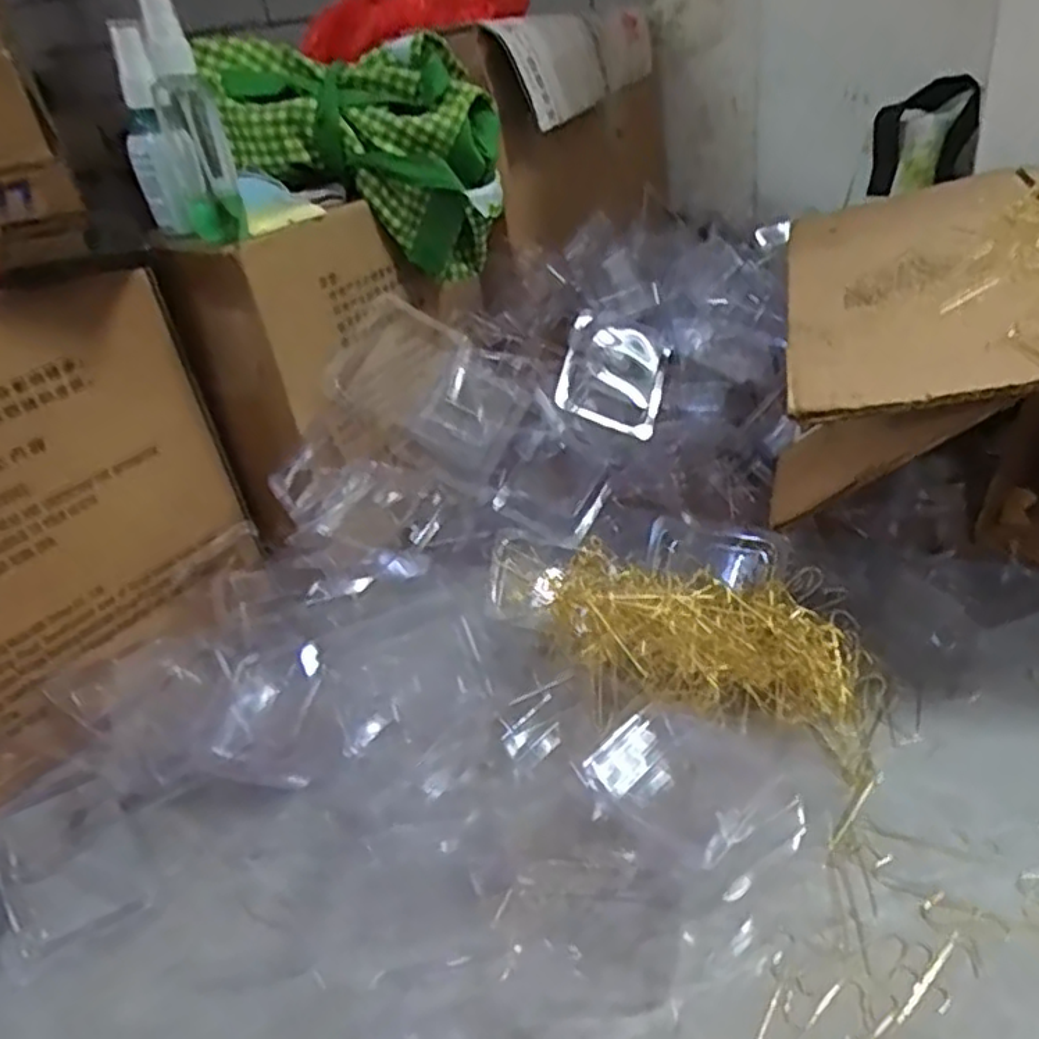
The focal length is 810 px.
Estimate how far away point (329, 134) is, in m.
0.58
